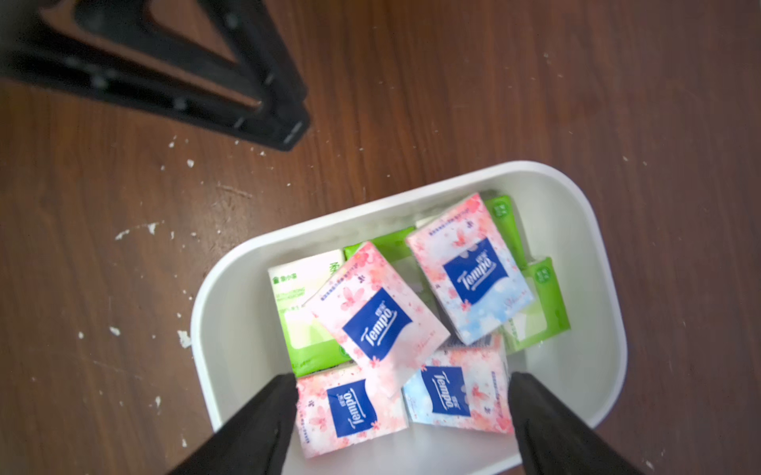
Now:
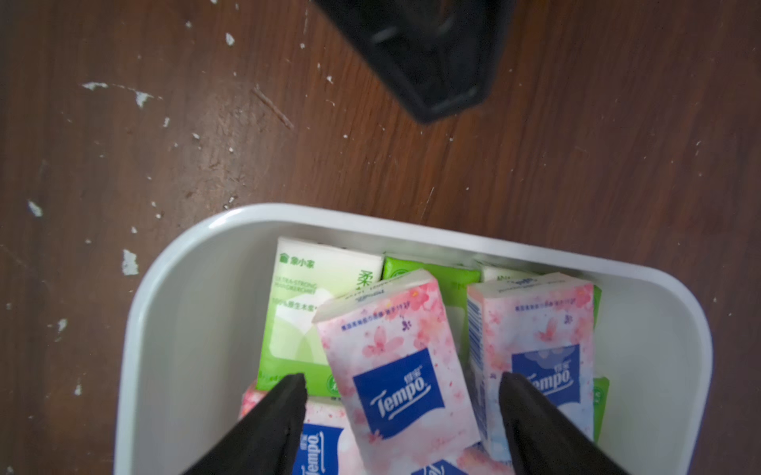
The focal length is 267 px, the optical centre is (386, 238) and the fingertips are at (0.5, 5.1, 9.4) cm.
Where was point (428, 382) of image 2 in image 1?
[393, 309]
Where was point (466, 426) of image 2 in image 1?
[434, 327]
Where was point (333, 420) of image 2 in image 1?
[355, 376]
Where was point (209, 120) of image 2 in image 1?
[198, 219]
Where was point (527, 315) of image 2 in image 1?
[440, 234]
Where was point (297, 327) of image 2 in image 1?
[304, 322]
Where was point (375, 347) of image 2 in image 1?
[348, 302]
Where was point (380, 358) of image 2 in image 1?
[354, 307]
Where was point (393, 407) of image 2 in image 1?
[377, 335]
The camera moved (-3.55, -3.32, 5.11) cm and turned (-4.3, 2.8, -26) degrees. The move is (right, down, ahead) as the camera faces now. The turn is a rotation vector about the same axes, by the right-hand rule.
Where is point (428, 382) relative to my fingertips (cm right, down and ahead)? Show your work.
In image 1: (393, 309)
Lens distortion: small
With the camera's turn undone = (393, 309) rotated by (4.3, -2.8, 26) degrees = (353, 282)
Disparity in y = 282 − 382 = -100 px
Pixels from centre = 282 − 238 = 44 px
Depth = (focal length × move down − pixels from centre × move ahead) / disparity = (267 × (-3.32) − 44 × 5.11) / (-100) = (-886.44 − 224.84) / (-100) = -1111.28 / (-100) = 11.1 cm
Right of the camera ≈ 1.7 cm
Down from the camera ≈ 5.6 cm
From the fingertips = (right, down, depth) − fingertips = (1.7, 5.6, 11.1) − (0.5, 5.1, 9.4) = (1.2, 0.5, 1.7) cm
Between the fingers? maybe
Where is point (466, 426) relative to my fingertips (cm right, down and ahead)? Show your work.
In image 1: (434, 327)
Lens distortion: small
With the camera's turn undone = (434, 327) rotated by (4.3, -2.8, 26) degrees = (382, 314)
Disparity in y = 314 − 426 = -112 px
Pixels from centre = 314 − 238 = 76 px
Depth = (focal length × move down − pixels from centre × move ahead) / disparity = (267 × (-3.32) − 76 × 5.11) / (-112) = (-886.44 − 388.36) / (-112) = -1274.8 / (-112) = 11.4 cm
Right of the camera ≈ 3.4 cm
Down from the camera ≈ 7.5 cm
From the fingertips = (right, down, depth) − fingertips = (3.4, 7.5, 11.4) − (0.5, 5.1, 9.4) = (2.9, 2.4, 2.0) cm
Between the fingers? no
